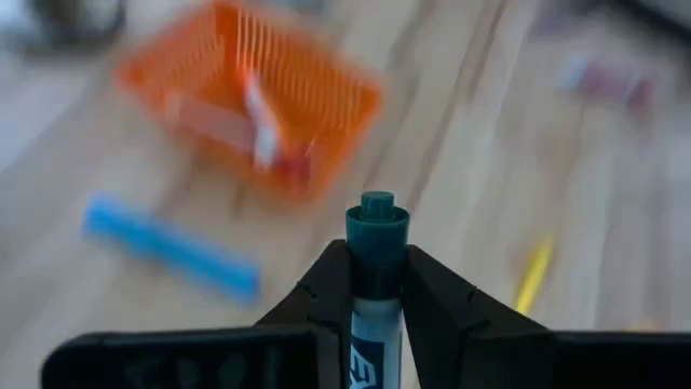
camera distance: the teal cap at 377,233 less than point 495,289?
yep
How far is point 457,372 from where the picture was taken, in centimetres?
I'd say 6.1 centimetres.
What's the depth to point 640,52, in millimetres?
452 millimetres from the camera.
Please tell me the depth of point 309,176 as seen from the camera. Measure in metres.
About 0.254 metres.
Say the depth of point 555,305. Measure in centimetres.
Somewhere near 28.2 centimetres.
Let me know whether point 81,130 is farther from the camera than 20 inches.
nope
